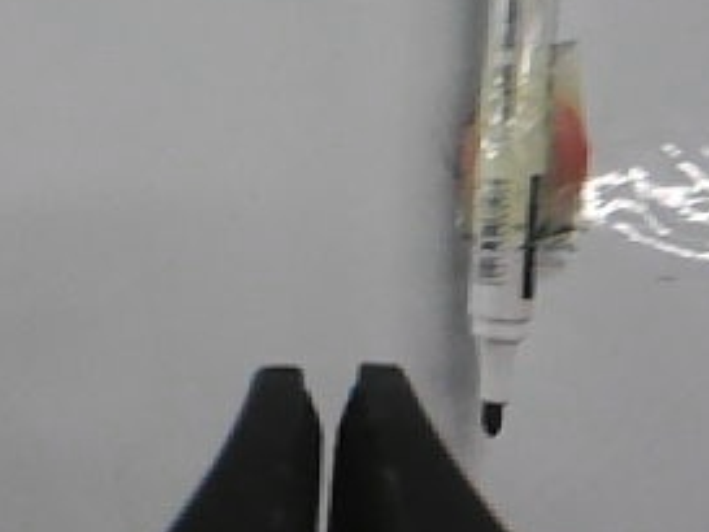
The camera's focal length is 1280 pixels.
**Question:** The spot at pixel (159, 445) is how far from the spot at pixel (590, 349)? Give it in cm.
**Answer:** Somewhere around 10.5 centimeters.

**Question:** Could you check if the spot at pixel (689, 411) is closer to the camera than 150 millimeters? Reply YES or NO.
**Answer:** NO.

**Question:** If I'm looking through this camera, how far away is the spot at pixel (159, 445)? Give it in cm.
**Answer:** It's 31.3 centimeters away.

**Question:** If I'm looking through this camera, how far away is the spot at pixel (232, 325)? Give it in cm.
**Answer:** Somewhere near 31.2 centimeters.

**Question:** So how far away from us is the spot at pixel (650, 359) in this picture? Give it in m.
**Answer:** I'd estimate 0.311 meters.

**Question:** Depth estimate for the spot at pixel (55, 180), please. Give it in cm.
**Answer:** Depth: 31.2 centimeters.

